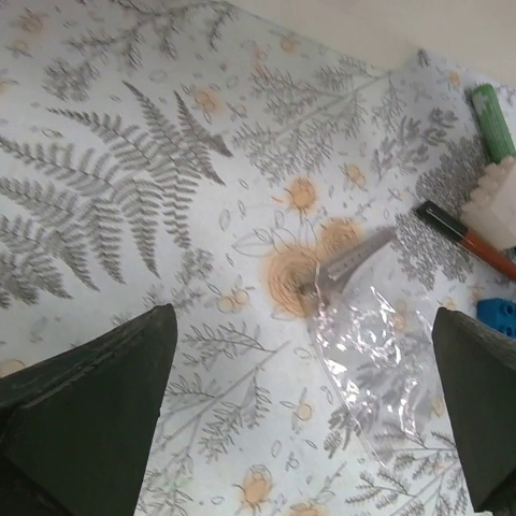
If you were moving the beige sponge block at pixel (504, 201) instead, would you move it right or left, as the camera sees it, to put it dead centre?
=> Left
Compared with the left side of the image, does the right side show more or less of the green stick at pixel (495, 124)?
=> More
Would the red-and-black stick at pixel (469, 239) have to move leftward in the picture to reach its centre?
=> Yes
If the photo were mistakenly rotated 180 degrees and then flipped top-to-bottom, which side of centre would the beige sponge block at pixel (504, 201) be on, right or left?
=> Left
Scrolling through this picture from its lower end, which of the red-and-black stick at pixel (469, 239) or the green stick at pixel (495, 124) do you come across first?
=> The red-and-black stick
